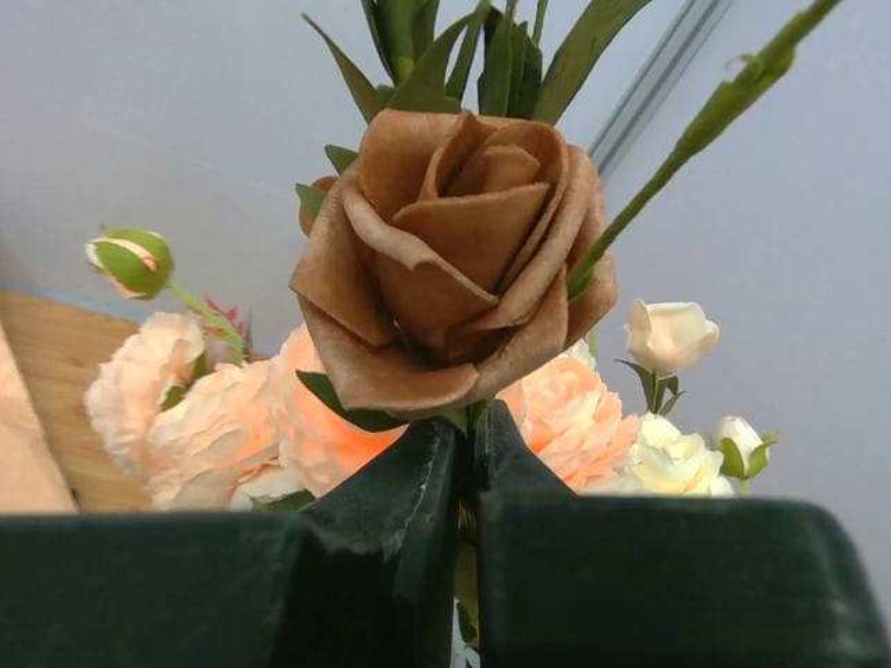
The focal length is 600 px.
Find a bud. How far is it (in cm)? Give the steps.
Pixel: (128, 253)
Edge pixels: (110, 281), (157, 233)
Span in pixels = √((157 - 110)² + (281 - 233)²) = 67 px
Real span ≈ 2.6 cm
Depth = focal length · real span / span in pixels = 600 · 2.6 / 67 = 23.3 cm
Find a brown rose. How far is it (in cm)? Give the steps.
Pixel: (461, 219)
Edge pixels: (299, 298), (602, 200)
Span in pixels = √((602 - 299)² + (298 - 200)²) = 318 px
Real span ≈ 5.0 cm
Depth = focal length · real span / span in pixels = 600 · 5.0 / 318 = 9.4 cm
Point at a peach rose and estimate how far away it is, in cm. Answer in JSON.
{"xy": [579, 432], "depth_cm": 18.5}
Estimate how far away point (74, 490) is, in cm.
54.4
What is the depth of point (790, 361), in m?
0.453
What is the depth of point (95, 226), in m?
0.656
